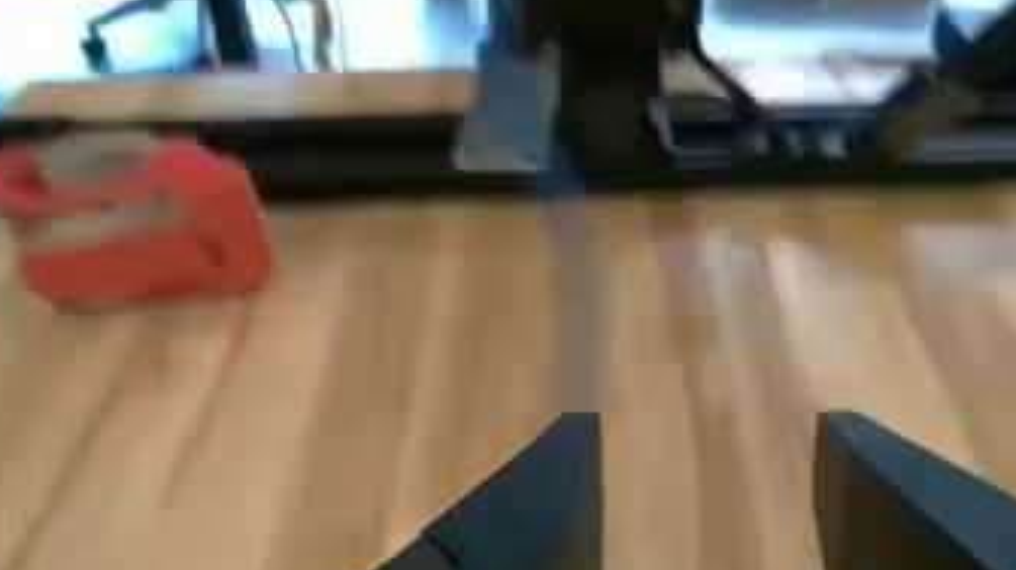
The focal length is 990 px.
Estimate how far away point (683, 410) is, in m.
0.405
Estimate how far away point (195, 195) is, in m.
0.448
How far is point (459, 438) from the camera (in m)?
0.395
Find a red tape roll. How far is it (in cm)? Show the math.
Position in the image: (125, 216)
Edge pixels: (10, 230), (260, 201)
Size in the image = sqrt((260 - 10)**2 + (230 - 201)**2) = 252 px
True size ~ 11.2 cm
Depth = focal length * true size / size in the image = 990 * 11.2 / 252 = 44.0 cm
